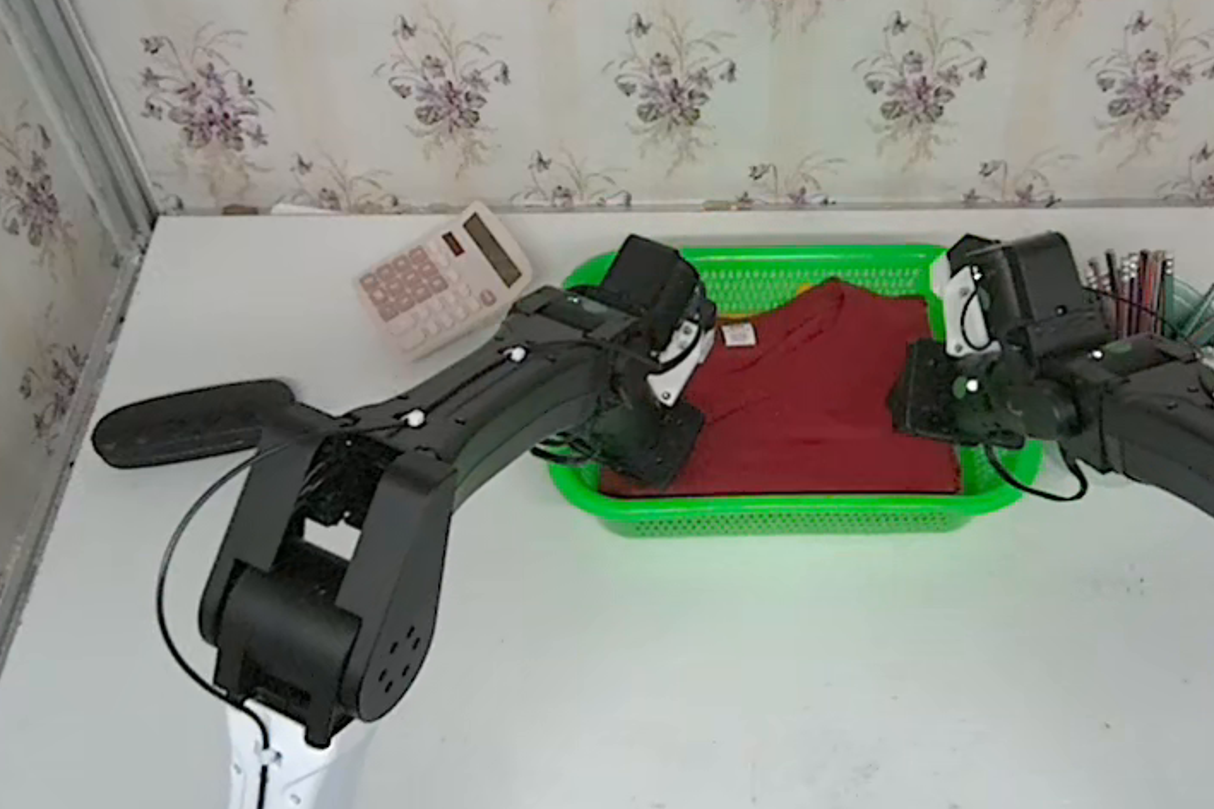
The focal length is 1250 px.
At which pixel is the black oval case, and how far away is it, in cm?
(178, 424), 103.2 cm
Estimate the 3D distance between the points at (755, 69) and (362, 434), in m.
0.679
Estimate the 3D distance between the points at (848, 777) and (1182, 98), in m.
0.713
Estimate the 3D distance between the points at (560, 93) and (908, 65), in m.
0.325
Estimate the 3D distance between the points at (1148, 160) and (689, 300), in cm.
60.6
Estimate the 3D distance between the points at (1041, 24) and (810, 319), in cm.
35.2
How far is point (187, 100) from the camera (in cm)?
117.8
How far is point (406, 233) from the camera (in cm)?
122.3
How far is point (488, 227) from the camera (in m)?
1.170
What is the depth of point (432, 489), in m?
0.562
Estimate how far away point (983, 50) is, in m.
1.155
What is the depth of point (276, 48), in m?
1.137
